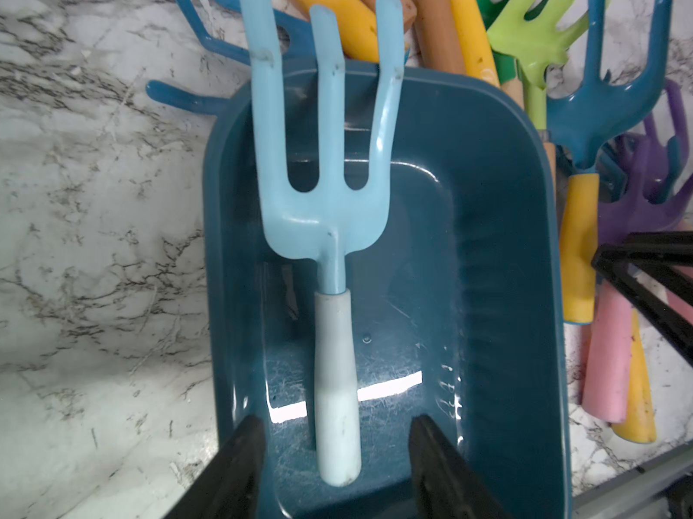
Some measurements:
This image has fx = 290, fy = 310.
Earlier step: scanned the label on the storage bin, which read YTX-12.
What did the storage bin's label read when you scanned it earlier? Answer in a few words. YTX-12
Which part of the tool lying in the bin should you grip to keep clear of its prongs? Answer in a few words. Its handle
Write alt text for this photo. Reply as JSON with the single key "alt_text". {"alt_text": "A hand fork resting in a plastic bin, with more colourful garden hand tools piled beside it on a marbled surface"}
Give the straight-line distance between the light blue rake at x=332, y=216 and the tool tip. Answer in meters. 0.075 metres
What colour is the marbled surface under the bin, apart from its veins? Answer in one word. White
